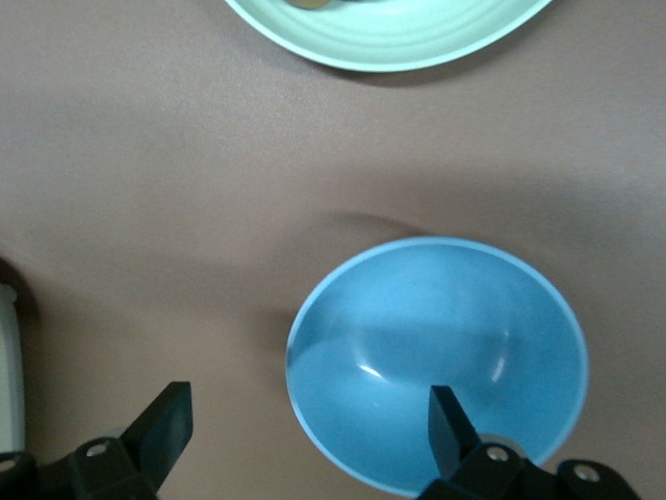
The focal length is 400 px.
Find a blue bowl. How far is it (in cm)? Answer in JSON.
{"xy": [414, 315], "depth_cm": 22.8}
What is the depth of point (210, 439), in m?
0.276
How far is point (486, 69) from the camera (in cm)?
19.8
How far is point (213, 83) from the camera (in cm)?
21.6
